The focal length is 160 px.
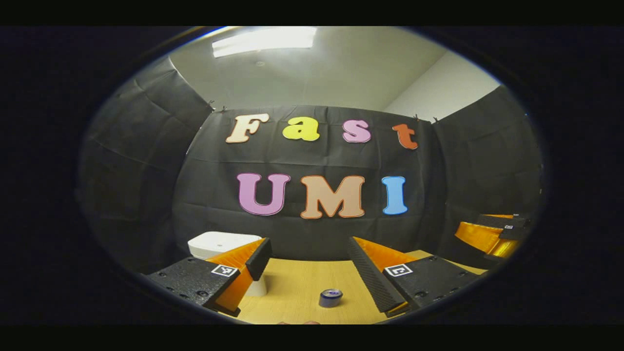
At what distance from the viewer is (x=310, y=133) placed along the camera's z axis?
909 millimetres

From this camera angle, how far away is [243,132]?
3.003ft

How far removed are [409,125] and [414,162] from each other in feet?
1.04

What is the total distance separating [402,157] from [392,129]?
23.4cm

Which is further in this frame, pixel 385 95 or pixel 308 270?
pixel 385 95

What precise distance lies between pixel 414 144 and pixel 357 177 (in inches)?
18.86

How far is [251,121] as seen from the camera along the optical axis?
0.94 metres

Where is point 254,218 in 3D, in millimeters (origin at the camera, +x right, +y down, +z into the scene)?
(-322, 264, 788)

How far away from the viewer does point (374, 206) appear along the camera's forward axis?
782mm

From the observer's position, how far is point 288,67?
1.46m

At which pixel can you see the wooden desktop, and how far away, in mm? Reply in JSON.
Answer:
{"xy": [297, 280], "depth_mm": 533}

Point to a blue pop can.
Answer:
(331, 297)

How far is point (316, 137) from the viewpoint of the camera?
0.90 meters

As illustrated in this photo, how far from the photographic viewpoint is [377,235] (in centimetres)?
76.2

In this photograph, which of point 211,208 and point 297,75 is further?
point 297,75

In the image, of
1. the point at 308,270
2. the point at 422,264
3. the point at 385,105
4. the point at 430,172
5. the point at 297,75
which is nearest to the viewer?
the point at 422,264

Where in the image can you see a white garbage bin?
(222, 243)

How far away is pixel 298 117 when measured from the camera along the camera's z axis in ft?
3.15

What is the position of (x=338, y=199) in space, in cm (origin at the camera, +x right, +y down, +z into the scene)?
(14.0, 13.5, 79.0)

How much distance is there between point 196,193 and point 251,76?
6.143 feet
